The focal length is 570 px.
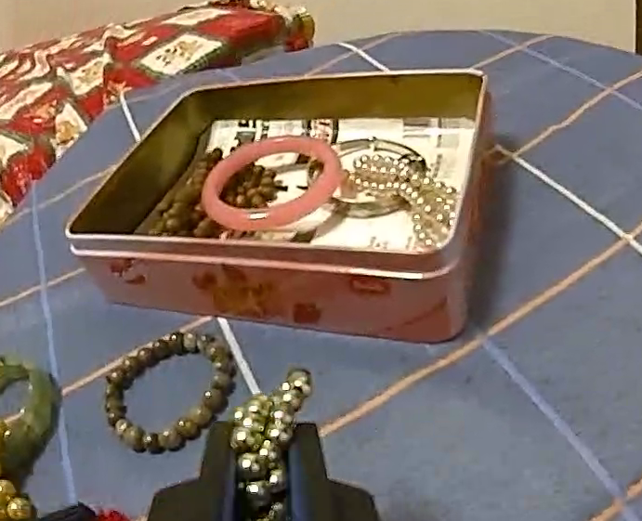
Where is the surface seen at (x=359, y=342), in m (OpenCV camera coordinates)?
(0.016, 0.034, 0.240)

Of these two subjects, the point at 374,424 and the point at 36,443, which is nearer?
the point at 374,424

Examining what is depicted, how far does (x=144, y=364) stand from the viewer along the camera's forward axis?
255mm

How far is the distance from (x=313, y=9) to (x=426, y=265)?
150.3cm

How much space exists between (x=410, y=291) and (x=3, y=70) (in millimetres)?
891

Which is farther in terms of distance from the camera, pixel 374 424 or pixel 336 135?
pixel 336 135

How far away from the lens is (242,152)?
0.328 metres

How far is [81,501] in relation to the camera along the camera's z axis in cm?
20.9

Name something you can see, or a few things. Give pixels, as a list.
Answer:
- pink bangle (271, 192)
- gold bead chain (262, 453)

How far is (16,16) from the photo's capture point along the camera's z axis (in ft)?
6.426

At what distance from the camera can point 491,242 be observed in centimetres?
26.3

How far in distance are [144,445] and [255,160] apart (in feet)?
0.595

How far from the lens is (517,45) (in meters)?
0.386

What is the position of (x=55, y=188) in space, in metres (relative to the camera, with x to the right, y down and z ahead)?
(-0.197, -0.056, 0.391)

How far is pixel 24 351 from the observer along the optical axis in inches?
11.06

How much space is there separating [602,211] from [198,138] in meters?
0.264

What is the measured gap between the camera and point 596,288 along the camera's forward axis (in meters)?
0.228

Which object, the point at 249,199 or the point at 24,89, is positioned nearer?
the point at 249,199
